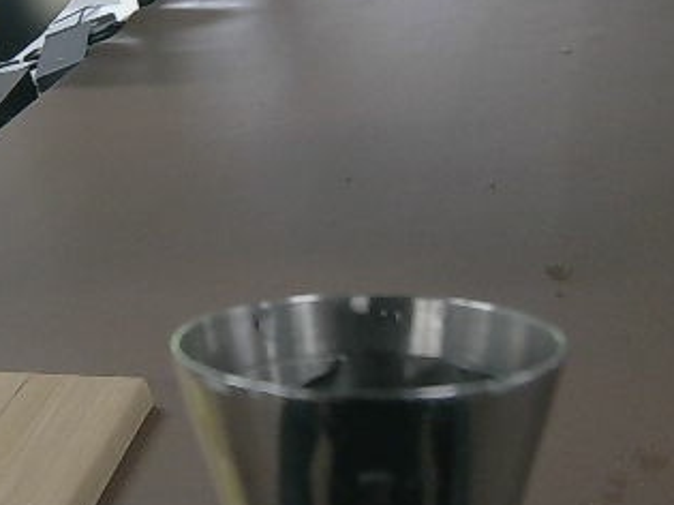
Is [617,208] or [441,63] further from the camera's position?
[441,63]

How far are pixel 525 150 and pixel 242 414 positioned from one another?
0.560m

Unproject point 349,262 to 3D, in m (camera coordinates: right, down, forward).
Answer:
(0.007, 0.005, 0.564)

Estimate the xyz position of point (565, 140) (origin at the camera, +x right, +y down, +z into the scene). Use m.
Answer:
(0.147, -0.073, 0.645)

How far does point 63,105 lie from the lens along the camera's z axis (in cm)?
86.7

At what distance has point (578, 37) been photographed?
79.1cm

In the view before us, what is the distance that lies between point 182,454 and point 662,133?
1.200 feet

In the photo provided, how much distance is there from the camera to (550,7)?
0.860 meters

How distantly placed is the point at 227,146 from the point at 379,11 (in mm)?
277

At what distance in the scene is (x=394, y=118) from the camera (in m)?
0.721

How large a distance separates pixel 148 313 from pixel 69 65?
0.651 meters

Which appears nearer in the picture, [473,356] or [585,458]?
[473,356]

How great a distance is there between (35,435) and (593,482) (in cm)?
24.2

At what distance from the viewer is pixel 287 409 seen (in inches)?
3.99

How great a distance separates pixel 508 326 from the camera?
13.0 centimetres

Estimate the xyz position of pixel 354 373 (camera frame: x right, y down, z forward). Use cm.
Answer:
(0.2, 1.7, 14.0)

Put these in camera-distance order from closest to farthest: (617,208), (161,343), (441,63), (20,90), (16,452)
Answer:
(16,452)
(161,343)
(617,208)
(441,63)
(20,90)

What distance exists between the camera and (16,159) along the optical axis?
0.779 meters

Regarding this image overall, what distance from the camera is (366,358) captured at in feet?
0.465

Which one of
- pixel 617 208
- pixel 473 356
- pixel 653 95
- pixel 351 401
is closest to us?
pixel 351 401

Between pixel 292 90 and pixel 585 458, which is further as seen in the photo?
pixel 292 90

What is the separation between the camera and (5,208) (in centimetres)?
70.5

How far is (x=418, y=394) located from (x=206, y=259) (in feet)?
1.645
